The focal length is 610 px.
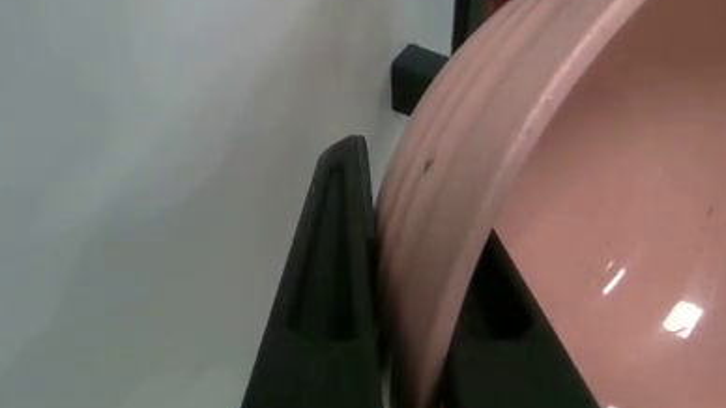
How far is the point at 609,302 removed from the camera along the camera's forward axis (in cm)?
17.0

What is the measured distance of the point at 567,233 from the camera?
0.536 feet

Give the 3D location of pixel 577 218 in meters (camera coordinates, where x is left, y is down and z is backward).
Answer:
(-0.057, 0.004, -0.163)

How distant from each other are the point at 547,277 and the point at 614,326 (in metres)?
0.03

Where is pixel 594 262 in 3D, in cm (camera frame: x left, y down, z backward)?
(-6.3, 1.6, -16.7)

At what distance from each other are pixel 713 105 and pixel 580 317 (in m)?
0.07

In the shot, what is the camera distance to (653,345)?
0.17m

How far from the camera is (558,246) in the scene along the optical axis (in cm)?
16.3

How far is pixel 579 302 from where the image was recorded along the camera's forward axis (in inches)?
6.56

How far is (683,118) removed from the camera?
15.8 cm

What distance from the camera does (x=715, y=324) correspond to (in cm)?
17.1

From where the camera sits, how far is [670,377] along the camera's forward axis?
0.17 meters

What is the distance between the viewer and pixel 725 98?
154 mm

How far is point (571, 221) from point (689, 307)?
4.5cm

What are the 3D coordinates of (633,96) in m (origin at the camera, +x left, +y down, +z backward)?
(-0.068, -0.027, -0.153)
